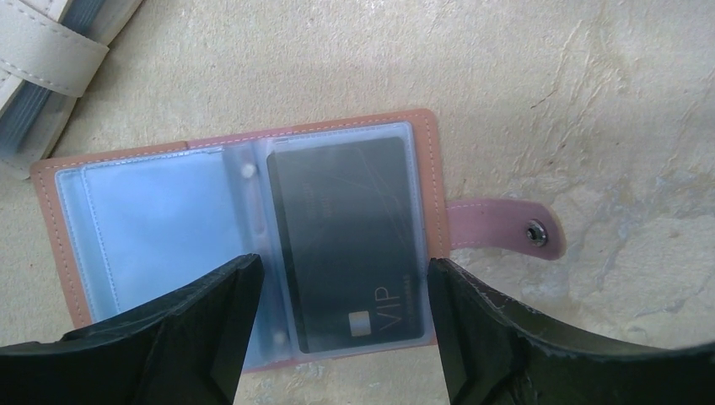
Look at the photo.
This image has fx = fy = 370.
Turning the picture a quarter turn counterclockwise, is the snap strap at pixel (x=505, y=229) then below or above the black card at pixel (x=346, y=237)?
Above
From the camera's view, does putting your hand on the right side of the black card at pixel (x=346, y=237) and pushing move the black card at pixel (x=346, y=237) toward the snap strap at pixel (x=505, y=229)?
No
